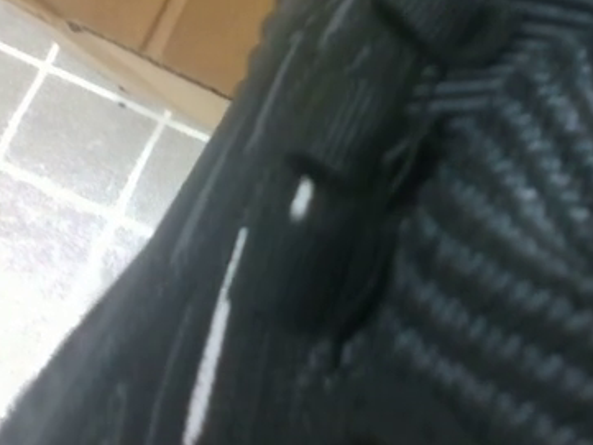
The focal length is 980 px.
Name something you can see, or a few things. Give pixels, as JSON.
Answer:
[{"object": "shoe", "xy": [544, 299]}]

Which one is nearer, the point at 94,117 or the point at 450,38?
the point at 450,38

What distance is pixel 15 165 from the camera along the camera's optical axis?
367mm

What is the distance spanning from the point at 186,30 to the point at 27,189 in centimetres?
8.1

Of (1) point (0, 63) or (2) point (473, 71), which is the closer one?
(2) point (473, 71)

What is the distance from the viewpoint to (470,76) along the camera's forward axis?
0.368ft

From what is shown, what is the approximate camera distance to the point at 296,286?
0.102m

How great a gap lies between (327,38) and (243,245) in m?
0.028

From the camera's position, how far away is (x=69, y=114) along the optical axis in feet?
1.203

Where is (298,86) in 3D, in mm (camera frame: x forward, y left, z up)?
(115, 0, 16)

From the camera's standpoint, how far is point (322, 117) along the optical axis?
0.362 ft

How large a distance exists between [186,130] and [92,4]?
7.2 centimetres

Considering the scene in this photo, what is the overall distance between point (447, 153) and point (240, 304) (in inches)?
1.08

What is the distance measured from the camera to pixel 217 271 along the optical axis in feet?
0.353

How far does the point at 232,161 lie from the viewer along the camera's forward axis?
11.6 centimetres

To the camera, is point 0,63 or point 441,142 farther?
point 0,63

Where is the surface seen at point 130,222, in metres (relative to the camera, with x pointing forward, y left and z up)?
(0.358, 0.059, 0.000)

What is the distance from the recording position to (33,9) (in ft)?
0.835
